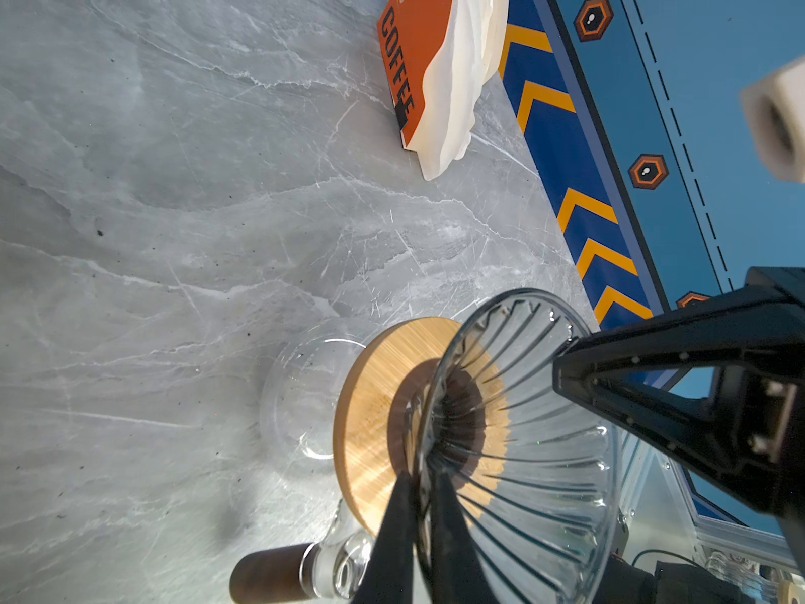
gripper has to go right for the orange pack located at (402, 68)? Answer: no
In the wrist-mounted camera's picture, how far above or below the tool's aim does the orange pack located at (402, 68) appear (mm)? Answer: up 123
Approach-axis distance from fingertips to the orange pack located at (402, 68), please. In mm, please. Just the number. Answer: 315
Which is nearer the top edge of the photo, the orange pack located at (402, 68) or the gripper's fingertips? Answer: the orange pack located at (402, 68)
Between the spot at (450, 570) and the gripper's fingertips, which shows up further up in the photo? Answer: the gripper's fingertips
